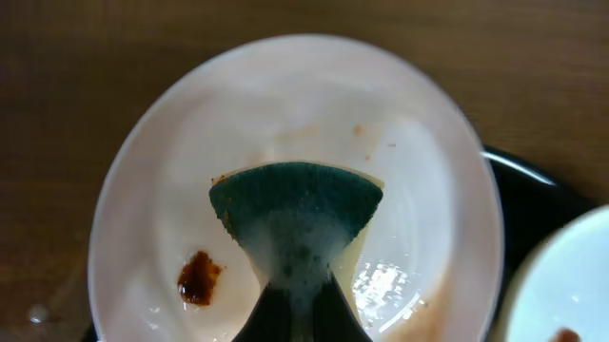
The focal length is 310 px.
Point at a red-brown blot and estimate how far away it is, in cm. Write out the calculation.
Pixel: (198, 277)
Edge pixels: (190, 303), (207, 253)
Apparent size = √((207 − 190)² + (303 − 253)²) = 53 px
Real size ≈ 2.4 cm
Depth = focal length × real size / apparent size = 310 × 2.4 / 53 = 14.0 cm
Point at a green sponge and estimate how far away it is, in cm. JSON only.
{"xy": [295, 204], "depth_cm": 8.2}
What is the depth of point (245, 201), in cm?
8.4
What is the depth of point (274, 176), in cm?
8.3
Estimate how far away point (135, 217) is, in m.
0.14
